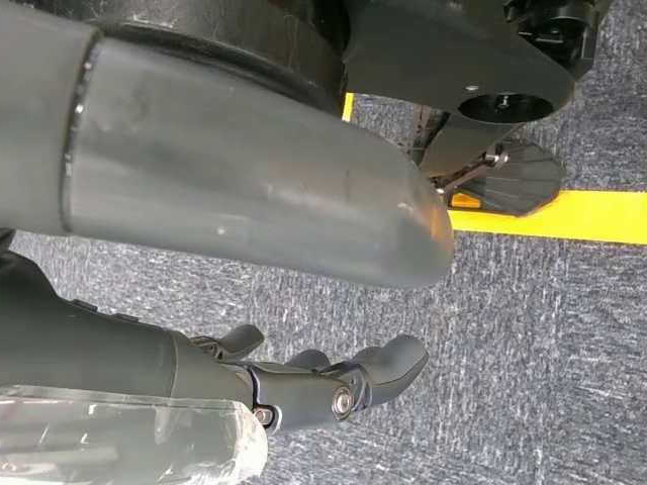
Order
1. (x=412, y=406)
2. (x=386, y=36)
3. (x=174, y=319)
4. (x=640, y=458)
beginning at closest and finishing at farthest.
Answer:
(x=386, y=36) → (x=640, y=458) → (x=412, y=406) → (x=174, y=319)

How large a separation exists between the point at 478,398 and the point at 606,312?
7.50 inches

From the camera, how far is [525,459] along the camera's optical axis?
1.815ft

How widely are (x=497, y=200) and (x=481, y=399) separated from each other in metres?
0.27

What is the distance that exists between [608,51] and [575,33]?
0.43 m

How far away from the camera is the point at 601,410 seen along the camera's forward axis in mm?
520

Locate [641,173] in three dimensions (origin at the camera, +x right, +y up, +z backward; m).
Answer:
(0.372, 0.081, -0.521)

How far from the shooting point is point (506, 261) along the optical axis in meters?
0.59

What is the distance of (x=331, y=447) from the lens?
2.264 feet

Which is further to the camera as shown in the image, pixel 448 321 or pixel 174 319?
pixel 174 319

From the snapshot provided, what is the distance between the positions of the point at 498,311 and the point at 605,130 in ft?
0.85

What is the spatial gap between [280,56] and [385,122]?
584 millimetres

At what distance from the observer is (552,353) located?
1.812ft

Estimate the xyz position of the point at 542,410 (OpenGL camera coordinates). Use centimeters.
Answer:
(27.4, -21.2, -55.0)

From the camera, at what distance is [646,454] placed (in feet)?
1.63

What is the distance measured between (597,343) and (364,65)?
49.6cm

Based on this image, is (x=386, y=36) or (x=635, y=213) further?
(x=635, y=213)

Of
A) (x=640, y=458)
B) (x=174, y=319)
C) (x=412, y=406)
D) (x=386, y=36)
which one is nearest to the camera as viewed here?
(x=386, y=36)

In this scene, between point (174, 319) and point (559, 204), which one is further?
point (174, 319)

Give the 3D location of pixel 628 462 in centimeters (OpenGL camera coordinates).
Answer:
(34.8, -25.2, -50.3)

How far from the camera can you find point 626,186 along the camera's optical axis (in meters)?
0.53

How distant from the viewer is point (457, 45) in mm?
179

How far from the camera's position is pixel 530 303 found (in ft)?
1.87
